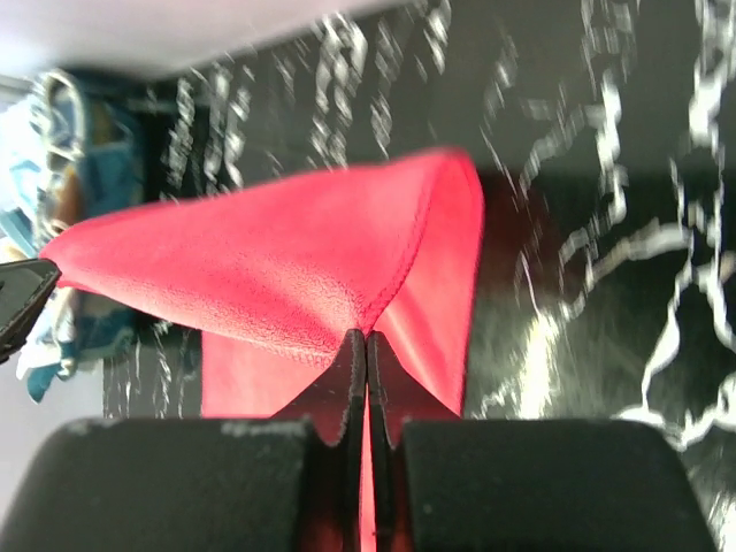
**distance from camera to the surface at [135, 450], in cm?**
3 cm

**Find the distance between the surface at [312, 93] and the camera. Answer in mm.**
323 mm

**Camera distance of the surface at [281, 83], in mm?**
347 mm

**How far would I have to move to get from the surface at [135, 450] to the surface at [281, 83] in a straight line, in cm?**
36 cm

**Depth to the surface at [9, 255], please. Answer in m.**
0.62 m

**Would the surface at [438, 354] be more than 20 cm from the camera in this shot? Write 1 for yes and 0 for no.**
1

